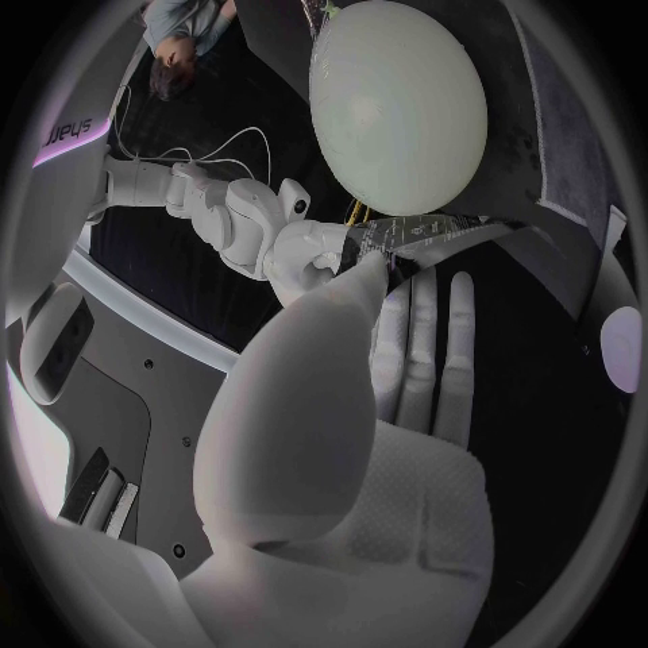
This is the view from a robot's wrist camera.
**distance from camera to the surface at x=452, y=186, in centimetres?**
Somewhere near 10.5 cm.

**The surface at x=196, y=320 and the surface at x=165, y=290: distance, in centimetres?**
It's about 34.9 cm.

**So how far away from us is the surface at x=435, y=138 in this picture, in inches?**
Roughly 3.2 in.

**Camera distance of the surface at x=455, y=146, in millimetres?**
Looks like 82 mm.

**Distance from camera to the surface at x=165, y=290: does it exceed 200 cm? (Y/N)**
N

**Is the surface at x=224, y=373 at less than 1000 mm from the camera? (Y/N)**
N

